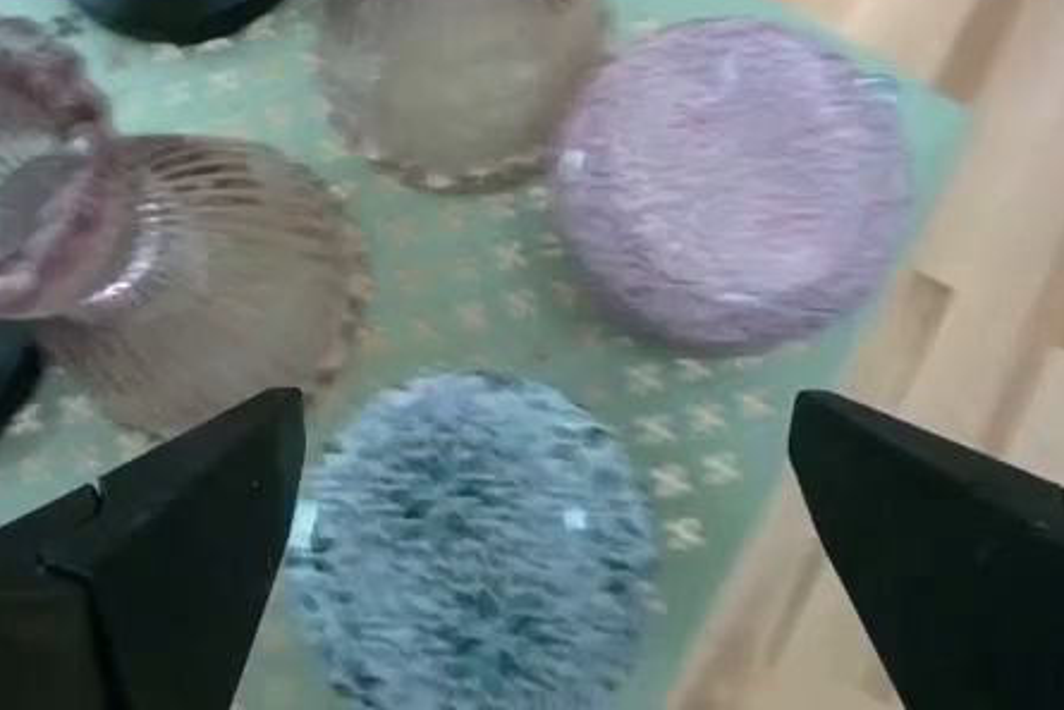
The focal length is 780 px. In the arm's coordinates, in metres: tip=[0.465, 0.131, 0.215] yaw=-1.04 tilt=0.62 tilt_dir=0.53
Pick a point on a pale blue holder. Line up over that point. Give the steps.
Pale blue holder: at (477, 539)
Going straight down, the gripper lands at: (543, 434)
Offset right in the picture ~ -0.010 m
Offset up in the picture ~ -0.017 m
Picture right, in the arm's axes = (cos(yaw), sin(yaw)) = (cos(-1.04), sin(-1.04)) = (0.506, -0.862)
Picture up, in the arm's axes = (-sin(yaw), cos(yaw)) = (0.862, 0.506)
Move = offset right * picture right + offset up * picture up = -0.010 * (0.506, -0.862) + (-0.017) * (0.862, 0.506) = (-0.020, 0.000) m
New position = tip + move = (0.465, 0.131) + (-0.020, 0.000) = (0.445, 0.131) m
Distance to move = sqrt((-0.020)**2 + 0.000**2) = 0.02000 m
Lined up already (within 0.02 m)? 0.02000 >= 0.02, so no
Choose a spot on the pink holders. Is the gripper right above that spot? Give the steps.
Pink holders: at (735, 180)
Going straight down, the gripper lands at: (543, 434)
Offset right in the picture ~ 0.035 m
Offset up in the picture ~ 0.043 m
Picture right, in the arm's axes = (cos(yaw), sin(yaw)) = (cos(-1.04), sin(-1.04)) = (0.506, -0.862)
Picture up, in the arm's axes = (-sin(yaw), cos(yaw)) = (0.862, 0.506)
Move = offset right * picture right + offset up * picture up = 0.035 * (0.506, -0.862) + 0.043 * (0.862, 0.506) = (0.055, -0.008) m
New position = tip + move = (0.465, 0.131) + (0.055, -0.008) = (0.520, 0.123) m
Distance to move = sqrt(0.055**2 + (-0.008)**2) = 0.056 m
Lined up (within 0.02 m)? 0.056 >= 0.02, so no
